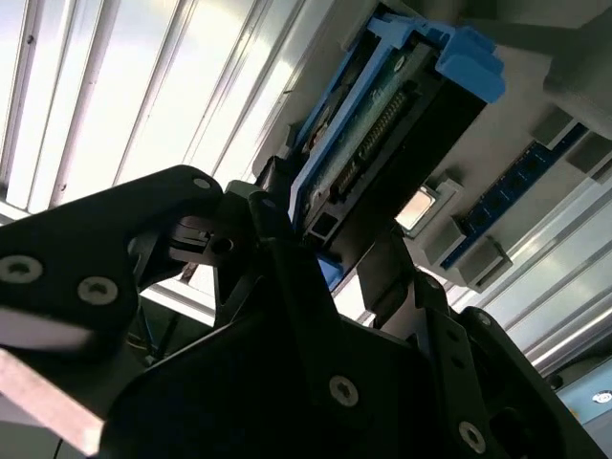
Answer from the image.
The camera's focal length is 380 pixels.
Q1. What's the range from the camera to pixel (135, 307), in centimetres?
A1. About 6.5 cm.

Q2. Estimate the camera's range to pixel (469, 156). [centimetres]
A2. Maybe 25.9 cm.

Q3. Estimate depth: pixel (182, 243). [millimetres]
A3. Around 99 mm.

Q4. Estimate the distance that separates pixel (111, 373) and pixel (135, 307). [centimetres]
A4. About 1.1 cm, straight-line.

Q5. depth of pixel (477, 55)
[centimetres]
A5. It's 8.9 cm away.

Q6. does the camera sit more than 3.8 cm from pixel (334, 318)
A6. yes

